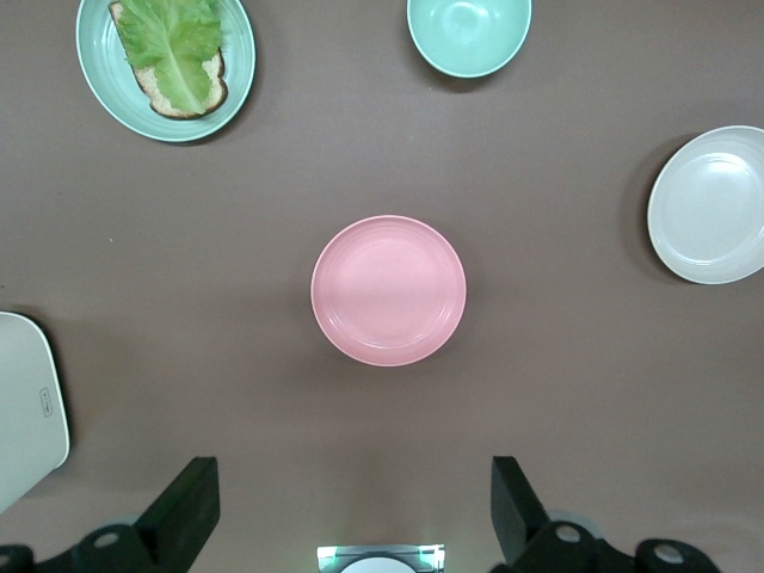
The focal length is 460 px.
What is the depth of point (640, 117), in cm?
56.9
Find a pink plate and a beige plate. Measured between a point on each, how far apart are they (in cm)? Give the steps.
Pink plate: at (388, 291), depth ≈ 61.2 cm
Beige plate: at (712, 207), depth ≈ 58.8 cm
Gap across the image ≈ 42.9 cm
Depth gap = 61.2 - 58.8 = 2.4 cm
Total distance = √(gap across the image² + depth gap²) = √(42.9² + 2.4²) = 43.0 cm
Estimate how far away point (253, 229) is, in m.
0.592
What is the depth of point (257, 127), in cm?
56.4
